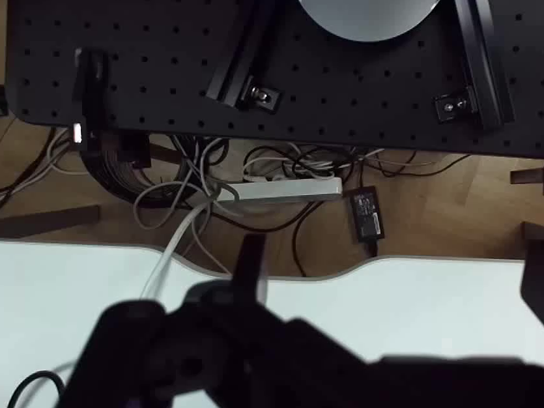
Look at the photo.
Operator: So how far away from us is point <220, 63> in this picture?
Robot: 48.4 centimeters
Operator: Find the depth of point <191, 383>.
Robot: 11.7 centimeters
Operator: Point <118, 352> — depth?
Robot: 9.7 centimeters
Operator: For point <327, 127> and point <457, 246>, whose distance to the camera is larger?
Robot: point <457, 246>
